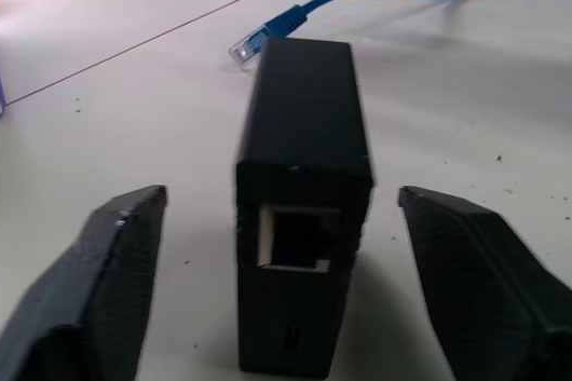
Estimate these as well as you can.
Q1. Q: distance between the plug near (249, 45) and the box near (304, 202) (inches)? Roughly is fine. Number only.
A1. 6

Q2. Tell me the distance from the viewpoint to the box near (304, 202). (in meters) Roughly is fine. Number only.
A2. 0.07

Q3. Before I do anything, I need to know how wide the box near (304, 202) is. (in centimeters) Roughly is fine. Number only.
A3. 2

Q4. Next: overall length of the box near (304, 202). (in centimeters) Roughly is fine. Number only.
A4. 8

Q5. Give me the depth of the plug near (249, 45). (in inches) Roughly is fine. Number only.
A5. 8

